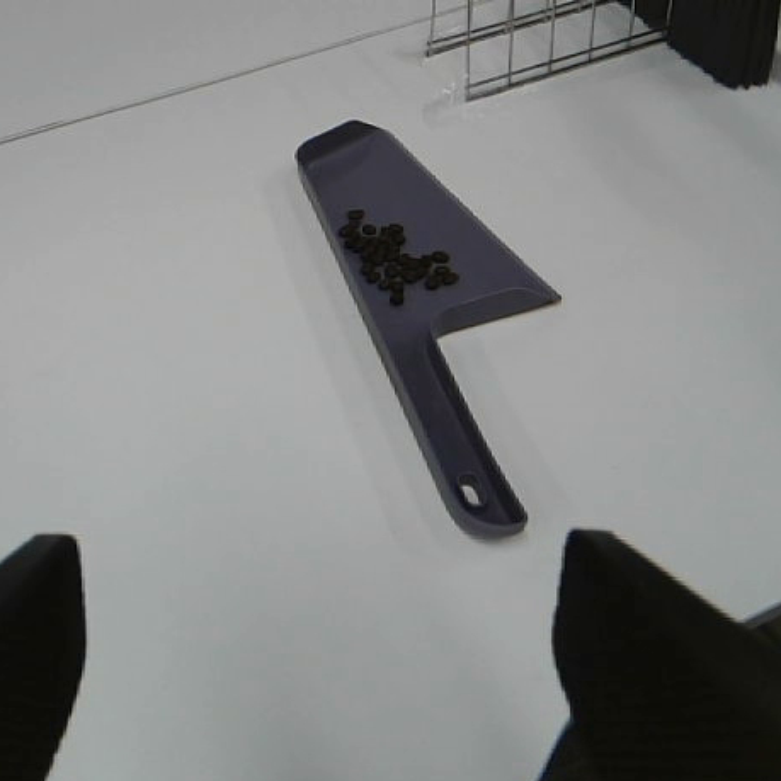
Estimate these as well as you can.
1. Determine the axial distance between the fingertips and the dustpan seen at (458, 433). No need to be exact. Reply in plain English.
The remaining forward travel before the fingers are even with the dustpan seen at (458, 433) is 31 cm.
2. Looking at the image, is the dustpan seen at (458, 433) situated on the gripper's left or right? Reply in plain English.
From the hand's current position, the dustpan seen at (458, 433) is to the right.
